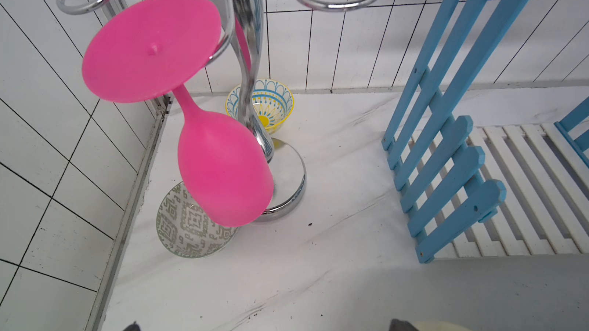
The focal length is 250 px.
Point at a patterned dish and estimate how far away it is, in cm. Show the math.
Pixel: (192, 236)
Edges: (160, 204), (217, 250)
Span in pixels = sqrt((217 - 160)^2 + (250 - 204)^2) = 73 px
Real span ≈ 9.9 cm
Distance from the camera = focal length * real span / span in pixels = 250 * 9.9 / 73 = 33.9 cm
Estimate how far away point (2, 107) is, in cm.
29.1
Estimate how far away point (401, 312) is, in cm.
30.8
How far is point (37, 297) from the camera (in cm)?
31.6
